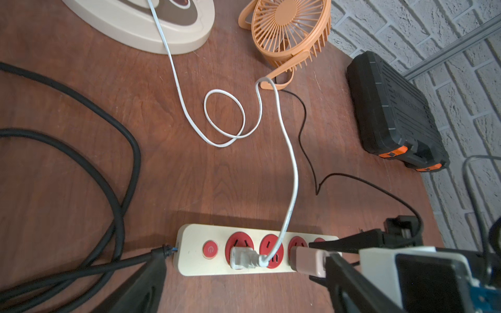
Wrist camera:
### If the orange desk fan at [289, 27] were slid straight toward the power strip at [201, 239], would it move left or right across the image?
Left

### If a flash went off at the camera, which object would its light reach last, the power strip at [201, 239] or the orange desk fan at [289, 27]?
The orange desk fan

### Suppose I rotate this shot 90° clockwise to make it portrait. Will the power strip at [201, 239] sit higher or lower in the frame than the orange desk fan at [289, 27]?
Higher

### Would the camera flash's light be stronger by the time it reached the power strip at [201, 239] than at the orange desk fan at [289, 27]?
Yes

